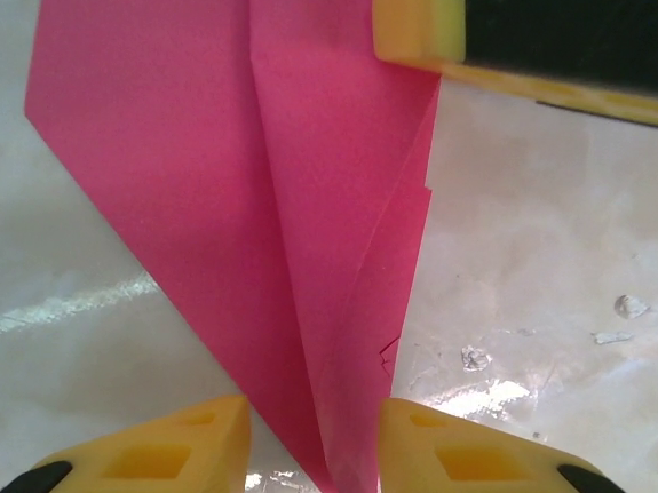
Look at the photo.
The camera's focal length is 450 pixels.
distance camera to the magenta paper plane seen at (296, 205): 0.103 meters
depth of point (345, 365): 0.111 meters
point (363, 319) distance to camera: 0.113 meters
